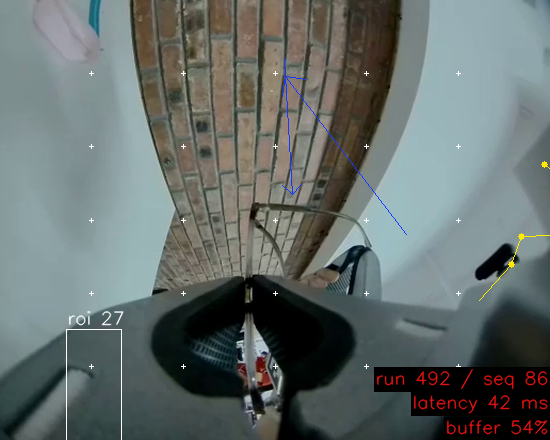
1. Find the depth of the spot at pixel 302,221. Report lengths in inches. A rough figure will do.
31 inches
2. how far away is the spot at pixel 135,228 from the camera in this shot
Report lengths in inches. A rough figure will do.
11 inches
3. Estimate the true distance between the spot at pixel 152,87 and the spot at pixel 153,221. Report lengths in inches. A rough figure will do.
14 inches
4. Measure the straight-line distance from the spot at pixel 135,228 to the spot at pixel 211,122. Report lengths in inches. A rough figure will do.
13 inches
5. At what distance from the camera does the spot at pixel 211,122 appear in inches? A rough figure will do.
14 inches
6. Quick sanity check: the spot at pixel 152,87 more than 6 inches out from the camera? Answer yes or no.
yes
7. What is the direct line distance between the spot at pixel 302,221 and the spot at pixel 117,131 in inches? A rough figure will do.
30 inches
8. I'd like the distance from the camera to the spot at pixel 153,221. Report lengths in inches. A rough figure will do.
15 inches
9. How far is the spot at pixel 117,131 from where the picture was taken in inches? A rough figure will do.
8 inches
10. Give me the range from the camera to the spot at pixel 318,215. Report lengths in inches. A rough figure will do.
31 inches
